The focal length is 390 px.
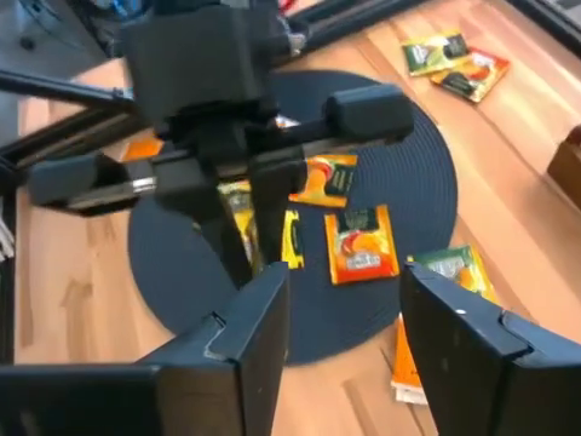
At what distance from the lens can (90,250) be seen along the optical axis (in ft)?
1.59

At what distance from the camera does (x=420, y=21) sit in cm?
53.2

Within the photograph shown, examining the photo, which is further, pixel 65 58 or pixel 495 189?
pixel 65 58

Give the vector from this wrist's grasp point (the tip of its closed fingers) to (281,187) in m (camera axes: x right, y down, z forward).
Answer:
(-0.022, -0.033, 0.082)

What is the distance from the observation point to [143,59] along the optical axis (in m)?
0.15

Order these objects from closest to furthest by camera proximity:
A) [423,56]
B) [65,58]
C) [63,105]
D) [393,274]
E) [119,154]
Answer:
[393,274] < [423,56] < [119,154] < [63,105] < [65,58]

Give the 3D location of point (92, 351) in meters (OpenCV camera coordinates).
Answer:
(-0.205, 0.139, 0.420)

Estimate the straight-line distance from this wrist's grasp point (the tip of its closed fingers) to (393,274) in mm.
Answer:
279

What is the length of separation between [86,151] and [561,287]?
1.957 feet

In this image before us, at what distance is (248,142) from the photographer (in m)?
0.20

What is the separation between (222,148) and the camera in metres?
0.19

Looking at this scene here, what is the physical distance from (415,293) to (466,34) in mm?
524

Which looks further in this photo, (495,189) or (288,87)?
(288,87)

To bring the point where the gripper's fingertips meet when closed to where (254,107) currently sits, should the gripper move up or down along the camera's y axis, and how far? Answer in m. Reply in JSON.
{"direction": "up", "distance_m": 0.069}

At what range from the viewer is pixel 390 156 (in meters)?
0.44

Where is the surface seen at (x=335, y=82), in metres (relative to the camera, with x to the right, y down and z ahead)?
(0.060, -0.178, 0.514)

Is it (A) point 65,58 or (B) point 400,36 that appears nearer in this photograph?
(B) point 400,36

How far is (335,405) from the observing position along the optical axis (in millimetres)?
338

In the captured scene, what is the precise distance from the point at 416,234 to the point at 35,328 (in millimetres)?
426

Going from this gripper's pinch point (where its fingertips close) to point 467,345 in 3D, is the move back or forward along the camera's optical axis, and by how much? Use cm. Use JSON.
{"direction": "back", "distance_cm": 3.9}

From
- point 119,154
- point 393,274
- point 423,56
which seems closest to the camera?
point 393,274

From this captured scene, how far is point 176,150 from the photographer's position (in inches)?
7.57

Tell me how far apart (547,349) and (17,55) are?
2.63 meters

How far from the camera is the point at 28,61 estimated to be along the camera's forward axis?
6.681 ft

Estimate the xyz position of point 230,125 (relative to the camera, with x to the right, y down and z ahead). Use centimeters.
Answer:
(-2.8, -4.4, 18.7)

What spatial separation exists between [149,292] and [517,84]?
1.581 feet

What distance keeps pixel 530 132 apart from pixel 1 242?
0.64 m
